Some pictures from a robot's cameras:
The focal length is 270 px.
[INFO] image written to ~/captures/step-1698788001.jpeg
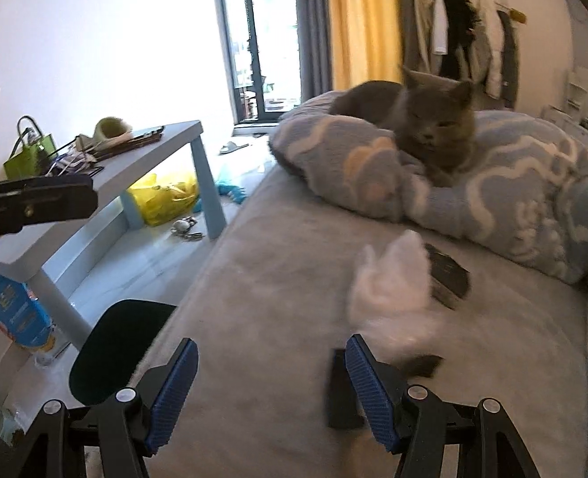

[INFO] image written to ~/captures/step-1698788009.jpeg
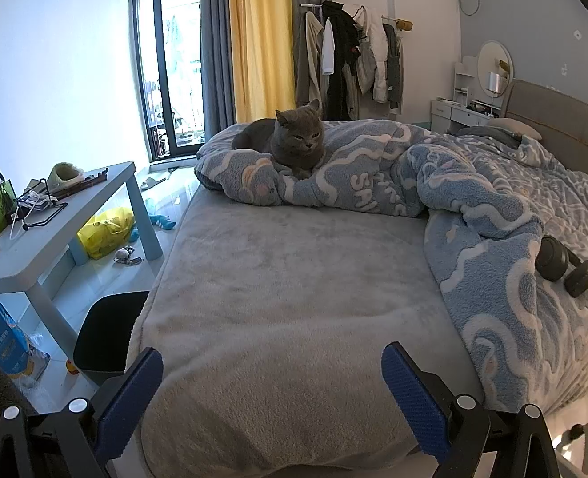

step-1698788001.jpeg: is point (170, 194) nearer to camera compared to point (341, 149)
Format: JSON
{"answer": false}

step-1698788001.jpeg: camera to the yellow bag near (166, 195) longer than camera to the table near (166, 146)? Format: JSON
{"answer": true}

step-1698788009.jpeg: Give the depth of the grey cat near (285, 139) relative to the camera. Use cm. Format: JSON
{"answer_cm": 54.9}

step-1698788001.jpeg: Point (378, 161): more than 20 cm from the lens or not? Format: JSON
{"answer": true}

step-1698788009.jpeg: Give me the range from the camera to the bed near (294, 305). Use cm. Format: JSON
{"answer_cm": 31.1}

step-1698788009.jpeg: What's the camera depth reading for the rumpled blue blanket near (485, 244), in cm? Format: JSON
{"answer_cm": 30.0}

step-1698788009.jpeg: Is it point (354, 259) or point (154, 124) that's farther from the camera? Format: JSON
{"answer": "point (154, 124)"}

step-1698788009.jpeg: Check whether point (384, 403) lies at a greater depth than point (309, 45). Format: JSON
{"answer": false}

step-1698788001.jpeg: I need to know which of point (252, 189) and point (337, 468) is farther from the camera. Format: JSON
{"answer": "point (252, 189)"}

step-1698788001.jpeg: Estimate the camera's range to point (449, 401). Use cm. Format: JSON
{"answer_cm": 13.8}

